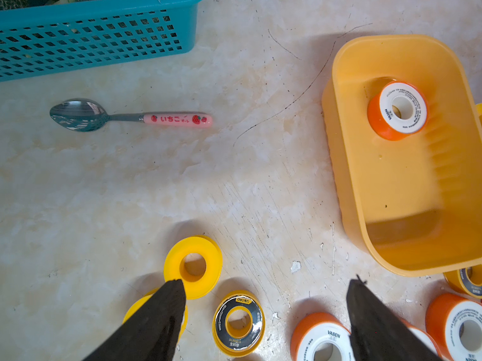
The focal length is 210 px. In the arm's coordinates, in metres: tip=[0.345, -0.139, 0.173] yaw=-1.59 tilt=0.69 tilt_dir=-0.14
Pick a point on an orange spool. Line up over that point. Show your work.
Orange spool: at (461, 325)
Going straight down, the gripper lands at: (247, 251)
Offset right in the image: about 0.243 m
Offset up in the image: about -0.078 m
Image right, in the arm's axes = (cos(yaw), sin(yaw)) = (cos(-1.59), sin(-1.59)) = (-0.019, -1.000)
Image up, in the arm's axes = (-sin(yaw), cos(yaw)) = (1.000, -0.019)
Move = offset right * image right + offset up * image up = 0.243 * (-0.019, -1.000) + (-0.078) * (1.000, -0.019) = (-0.083, -0.242) m
Goal = tip + move = (0.345, -0.139) + (-0.083, -0.242) = (0.262, -0.381) m
Distance to move = sqrt((-0.083)^2 + (-0.242)^2) = 0.256 m
Lined up to begin with (within 0.02 m)? 0.256 >= 0.02, so no
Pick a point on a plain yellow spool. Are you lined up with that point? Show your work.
Plain yellow spool: at (200, 245)
Going straight down, the gripper lands at: (247, 251)
Offset right in the image: about -0.050 m
Offset up in the image: about 0.009 m
Image right, in the arm's axes = (cos(yaw), sin(yaw)) = (cos(-1.59), sin(-1.59)) = (-0.019, -1.000)
Image up, in the arm's axes = (-sin(yaw), cos(yaw)) = (1.000, -0.019)
Move = offset right * image right + offset up * image up = -0.050 * (-0.019, -1.000) + 0.009 * (1.000, -0.019) = (0.010, 0.050) m
Goal = tip + move = (0.345, -0.139) + (0.010, 0.050) = (0.355, -0.089) m
Distance to move = sqrt(0.010^2 + 0.050^2) = 0.051 m
Lined up (within 0.02 m)? 0.051 >= 0.02, so no
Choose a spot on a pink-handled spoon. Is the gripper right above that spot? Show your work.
Pink-handled spoon: at (79, 114)
Going straight down, the gripper lands at: (247, 251)
Offset right in the image: about -0.190 m
Offset up in the image: about 0.141 m
Image right, in the arm's axes = (cos(yaw), sin(yaw)) = (cos(-1.59), sin(-1.59)) = (-0.019, -1.000)
Image up, in the arm's axes = (-sin(yaw), cos(yaw)) = (1.000, -0.019)
Move = offset right * image right + offset up * image up = -0.190 * (-0.019, -1.000) + 0.141 * (1.000, -0.019) = (0.145, 0.187) m
Goal = tip + move = (0.345, -0.139) + (0.145, 0.187) = (0.490, 0.048) m
Distance to move = sqrt(0.145^2 + 0.187^2) = 0.237 m
Lined up (within 0.02 m)? 0.237 >= 0.02, so no
